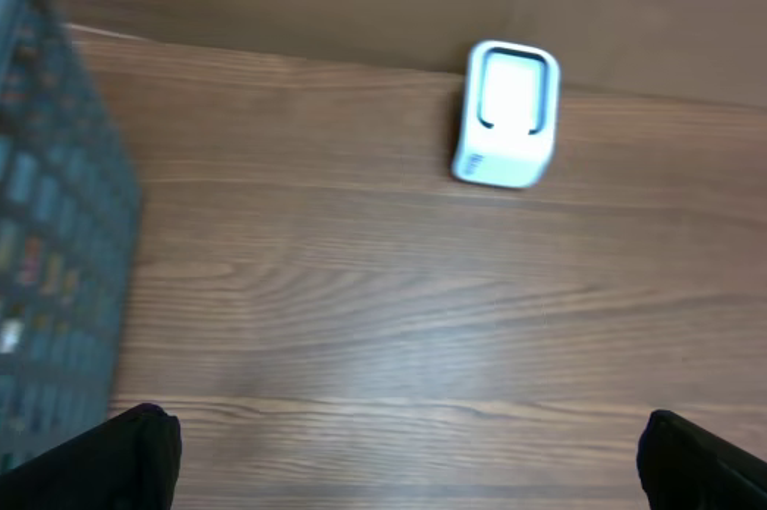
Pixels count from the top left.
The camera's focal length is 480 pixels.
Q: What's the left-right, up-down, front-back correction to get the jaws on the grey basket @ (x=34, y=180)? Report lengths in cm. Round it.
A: left: 19 cm, then up: 0 cm, then forward: 17 cm
